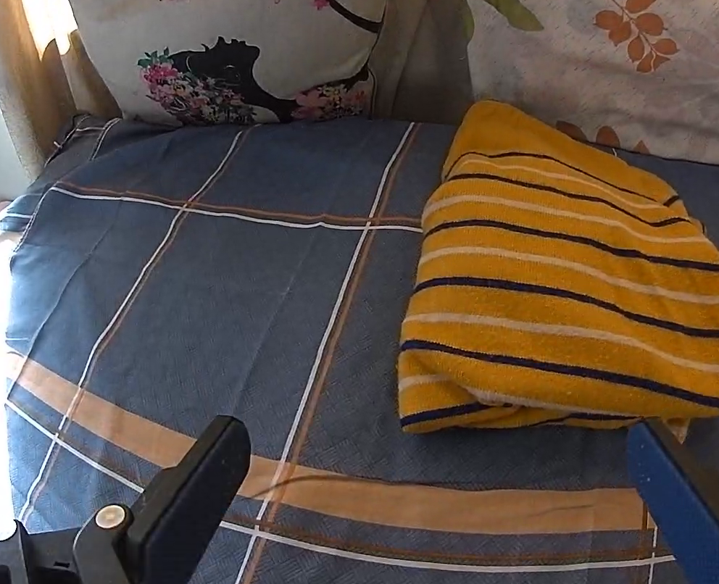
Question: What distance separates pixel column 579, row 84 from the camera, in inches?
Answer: 14.1 in

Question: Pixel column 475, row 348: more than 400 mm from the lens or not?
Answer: nope

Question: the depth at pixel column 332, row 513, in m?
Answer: 0.215 m

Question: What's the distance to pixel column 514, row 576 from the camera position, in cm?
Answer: 17.9 cm

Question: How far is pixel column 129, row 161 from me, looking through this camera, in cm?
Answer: 44.8 cm

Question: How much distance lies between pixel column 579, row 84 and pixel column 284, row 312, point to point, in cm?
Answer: 34.4 cm

